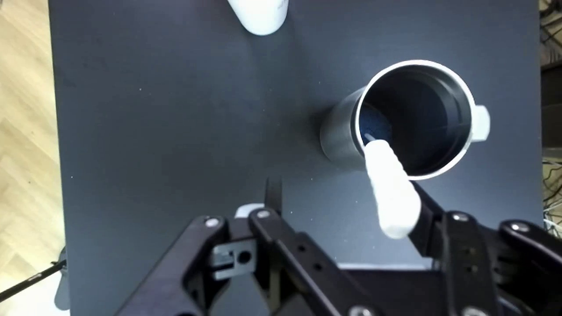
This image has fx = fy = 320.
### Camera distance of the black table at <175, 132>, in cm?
approximately 47.2 centimetres

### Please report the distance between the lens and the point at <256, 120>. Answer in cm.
approximately 46.6 centimetres

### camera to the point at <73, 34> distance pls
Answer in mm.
approximately 471 millimetres

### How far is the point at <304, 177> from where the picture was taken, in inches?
approximately 18.4 inches

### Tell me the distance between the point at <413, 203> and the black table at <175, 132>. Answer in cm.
approximately 40.0 centimetres

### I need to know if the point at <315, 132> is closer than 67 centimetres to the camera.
yes

